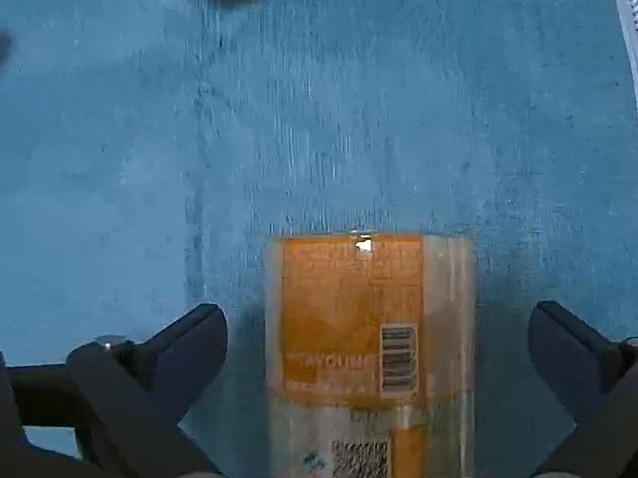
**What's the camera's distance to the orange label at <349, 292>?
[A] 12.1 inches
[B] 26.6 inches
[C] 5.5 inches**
[C]

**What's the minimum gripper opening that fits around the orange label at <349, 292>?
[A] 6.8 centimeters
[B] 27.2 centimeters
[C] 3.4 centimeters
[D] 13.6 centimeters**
[C]

